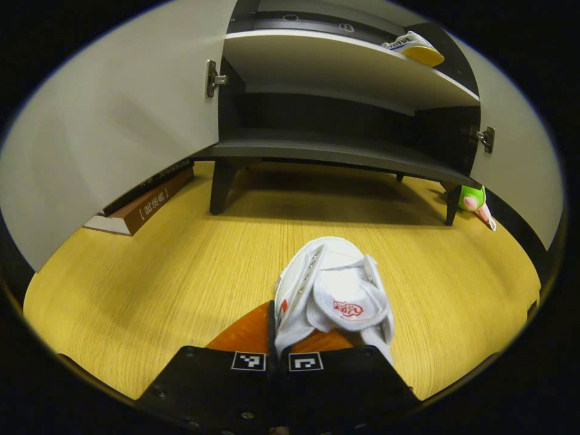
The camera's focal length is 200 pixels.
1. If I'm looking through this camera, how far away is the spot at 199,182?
408 mm
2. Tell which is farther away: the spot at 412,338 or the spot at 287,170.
the spot at 287,170
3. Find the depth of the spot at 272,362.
64 mm
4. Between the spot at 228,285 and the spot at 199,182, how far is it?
319 mm
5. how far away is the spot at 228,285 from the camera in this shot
185 mm
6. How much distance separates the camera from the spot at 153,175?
117 mm
